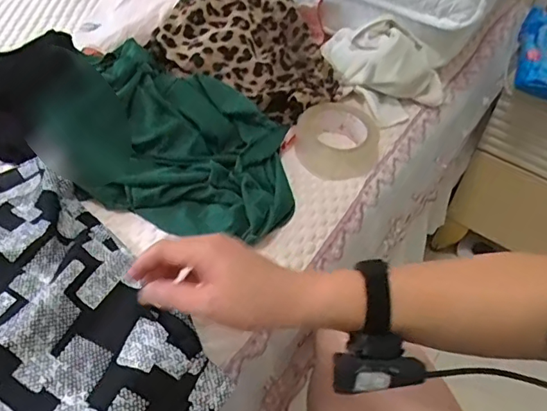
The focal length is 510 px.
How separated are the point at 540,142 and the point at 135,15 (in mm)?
720

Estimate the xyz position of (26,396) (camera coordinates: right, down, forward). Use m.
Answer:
(-0.208, 0.160, 0.430)

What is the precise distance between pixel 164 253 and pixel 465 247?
0.927 meters

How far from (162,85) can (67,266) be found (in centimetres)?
28.9

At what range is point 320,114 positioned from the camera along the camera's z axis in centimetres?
71.0

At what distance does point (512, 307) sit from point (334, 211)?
0.902ft

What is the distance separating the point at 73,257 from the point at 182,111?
0.799ft

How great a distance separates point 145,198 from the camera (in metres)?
0.595

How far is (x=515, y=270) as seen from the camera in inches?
15.19

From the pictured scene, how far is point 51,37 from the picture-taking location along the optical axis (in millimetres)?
703

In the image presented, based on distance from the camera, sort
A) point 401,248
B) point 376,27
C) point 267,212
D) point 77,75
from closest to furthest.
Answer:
point 267,212 → point 77,75 → point 376,27 → point 401,248

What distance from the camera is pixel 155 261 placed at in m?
0.417

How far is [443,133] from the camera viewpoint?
2.654 ft

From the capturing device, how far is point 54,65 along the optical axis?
678 mm

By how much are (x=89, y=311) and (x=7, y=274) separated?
3.78 inches

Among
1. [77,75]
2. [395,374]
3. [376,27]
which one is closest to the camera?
[395,374]

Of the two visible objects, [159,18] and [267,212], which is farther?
[159,18]

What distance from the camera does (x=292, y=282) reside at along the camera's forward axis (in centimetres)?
40.7

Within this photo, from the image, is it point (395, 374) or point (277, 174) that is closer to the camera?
point (395, 374)

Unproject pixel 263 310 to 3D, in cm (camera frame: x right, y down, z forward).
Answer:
(-0.8, 8.1, 39.7)

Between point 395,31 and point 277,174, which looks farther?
point 395,31

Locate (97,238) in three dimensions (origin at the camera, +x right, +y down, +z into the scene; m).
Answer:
(-0.189, 0.036, 0.552)

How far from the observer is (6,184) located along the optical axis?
609 mm
